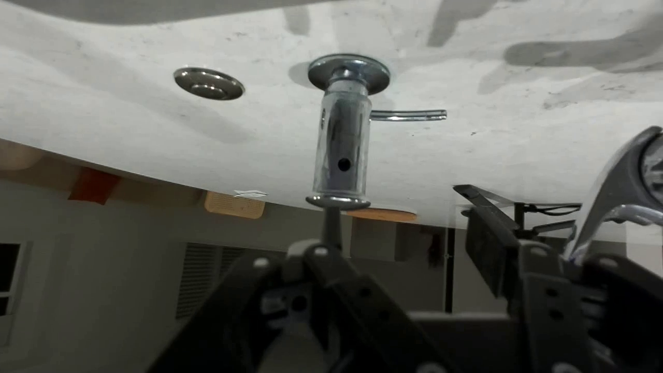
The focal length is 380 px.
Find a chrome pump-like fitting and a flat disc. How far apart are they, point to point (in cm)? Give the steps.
Chrome pump-like fitting: at (342, 140), depth ≈ 21.1 cm
Flat disc: at (208, 82), depth ≈ 25.8 cm
Offset in the image plane ≈ 10.0 cm
Depth offset = 25.8 - 21.1 = 4.7 cm
Distance = √(offset in the image plane² + depth offset²) = √(10.0² + 4.7²) = 11.0 cm
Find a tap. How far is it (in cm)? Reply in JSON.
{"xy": [619, 181], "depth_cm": 16.5}
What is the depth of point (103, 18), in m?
0.20
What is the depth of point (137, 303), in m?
5.05
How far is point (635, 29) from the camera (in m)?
0.17
